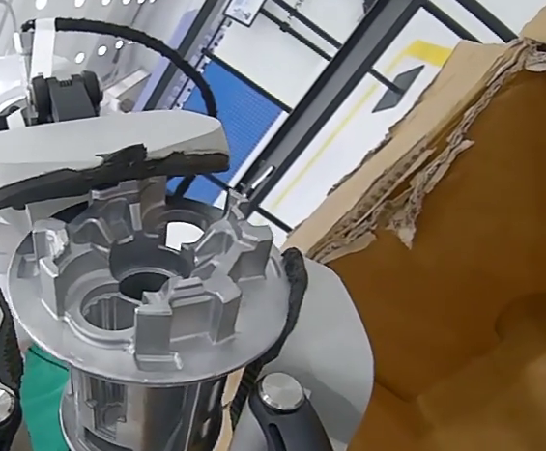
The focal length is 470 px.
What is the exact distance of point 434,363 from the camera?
39.7 centimetres

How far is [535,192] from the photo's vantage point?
34.1cm

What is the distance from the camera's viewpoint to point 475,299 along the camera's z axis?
14.81 inches

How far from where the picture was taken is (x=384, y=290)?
376 millimetres

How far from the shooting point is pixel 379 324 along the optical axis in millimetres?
385

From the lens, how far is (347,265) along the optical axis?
36.7 centimetres

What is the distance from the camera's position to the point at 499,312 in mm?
379

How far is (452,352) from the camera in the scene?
0.393 meters
